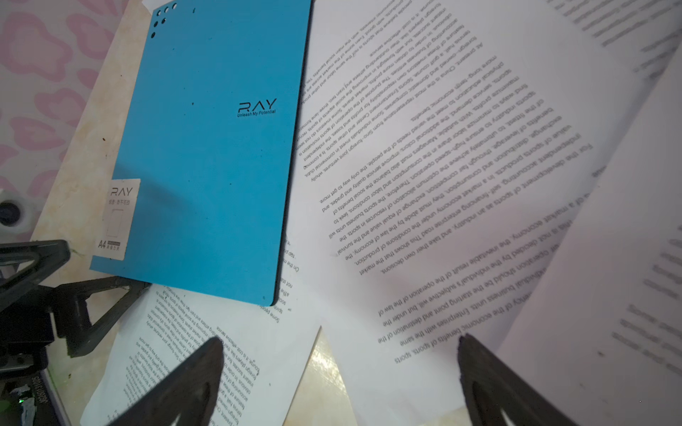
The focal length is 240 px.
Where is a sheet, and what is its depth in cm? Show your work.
Pixel: (467, 110)
Endpoints: (299, 126), (545, 268)
Size in the image = √((545 − 299)² + (268 − 126)²) = 284 px
Real size ≈ 18.0 cm
Distance = focal length × real size / size in the image = 240 × 18.0 / 284 = 15.2 cm
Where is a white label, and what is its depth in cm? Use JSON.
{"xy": [122, 200], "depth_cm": 26.8}
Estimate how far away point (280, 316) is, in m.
0.175
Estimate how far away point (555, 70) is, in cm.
13.2
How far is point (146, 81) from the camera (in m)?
0.289
